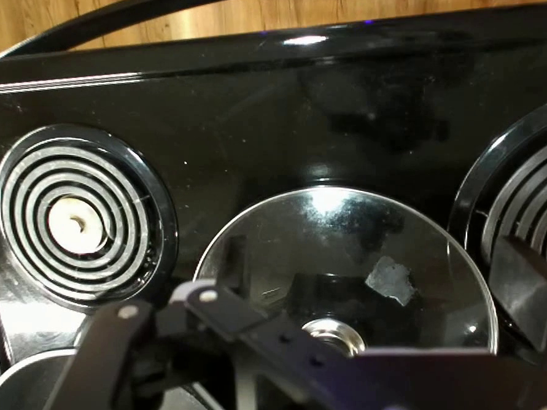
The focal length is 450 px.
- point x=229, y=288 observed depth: 127 millimeters
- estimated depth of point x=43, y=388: 442 millimeters
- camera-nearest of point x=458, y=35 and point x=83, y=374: point x=83, y=374
